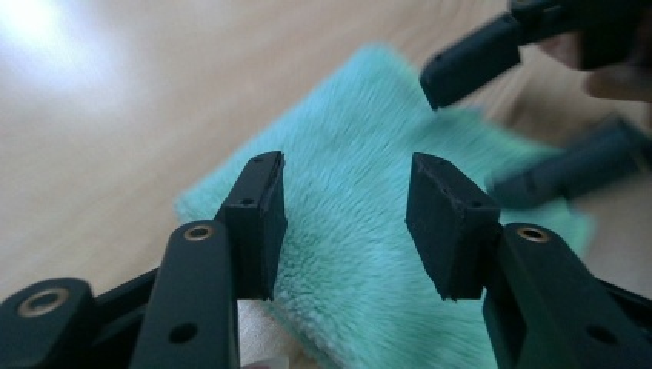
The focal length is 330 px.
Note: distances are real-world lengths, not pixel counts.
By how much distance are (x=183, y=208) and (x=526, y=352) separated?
127 millimetres

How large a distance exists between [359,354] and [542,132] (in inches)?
6.19

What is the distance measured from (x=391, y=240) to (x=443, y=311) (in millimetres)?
32

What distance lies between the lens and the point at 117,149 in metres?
0.157

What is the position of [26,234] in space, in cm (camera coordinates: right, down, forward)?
(-12.0, 2.0, 13.3)

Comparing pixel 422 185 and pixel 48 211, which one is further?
pixel 48 211

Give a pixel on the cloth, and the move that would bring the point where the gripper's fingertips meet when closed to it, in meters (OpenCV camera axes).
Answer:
(346,254), offset (-0.002, 0.026, 0.020)

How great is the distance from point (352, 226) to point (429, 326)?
0.046 metres

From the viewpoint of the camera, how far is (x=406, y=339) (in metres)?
0.110

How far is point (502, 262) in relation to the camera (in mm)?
69

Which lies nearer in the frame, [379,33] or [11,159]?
[11,159]

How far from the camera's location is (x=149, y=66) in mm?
187

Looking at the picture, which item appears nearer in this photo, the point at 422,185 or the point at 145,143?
the point at 422,185

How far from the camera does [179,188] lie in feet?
0.490

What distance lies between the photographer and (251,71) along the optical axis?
192 mm

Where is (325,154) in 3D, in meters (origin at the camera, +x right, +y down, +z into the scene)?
(0.000, -0.015, 0.161)

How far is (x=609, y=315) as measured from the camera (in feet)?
0.166

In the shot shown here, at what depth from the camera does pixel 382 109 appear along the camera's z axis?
0.176 meters
